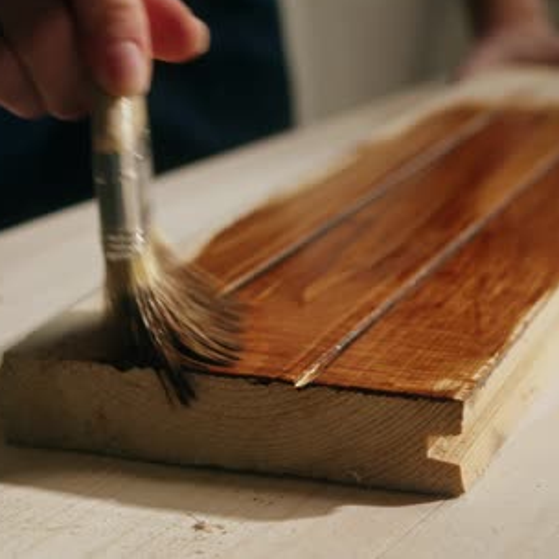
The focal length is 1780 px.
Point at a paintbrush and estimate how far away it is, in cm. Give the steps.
Pixel: (148, 263)
Opposite edges: (96, 98), (192, 396)
Size in the image = sqrt((192 - 96)**2 + (396 - 98)**2) = 313 px
True size ~ 9.5 cm
Distance from the camera = focal length * true size / size in the image = 1780 * 9.5 / 313 = 54.0 cm
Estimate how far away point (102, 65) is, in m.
0.518
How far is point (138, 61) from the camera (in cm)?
52.0
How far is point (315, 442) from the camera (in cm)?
52.4
